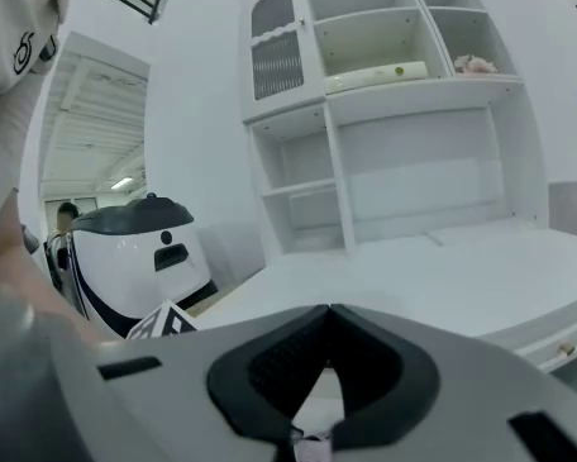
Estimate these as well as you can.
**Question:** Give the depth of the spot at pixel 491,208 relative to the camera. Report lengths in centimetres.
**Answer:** 51.7 centimetres

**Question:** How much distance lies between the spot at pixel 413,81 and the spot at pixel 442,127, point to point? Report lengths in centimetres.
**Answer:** 31.2 centimetres

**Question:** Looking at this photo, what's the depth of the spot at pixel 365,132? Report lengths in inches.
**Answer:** 26.7 inches

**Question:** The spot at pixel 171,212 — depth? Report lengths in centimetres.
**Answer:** 77.5 centimetres

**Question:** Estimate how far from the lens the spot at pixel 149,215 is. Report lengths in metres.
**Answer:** 0.678 metres

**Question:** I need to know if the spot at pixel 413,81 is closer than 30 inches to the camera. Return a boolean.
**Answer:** true

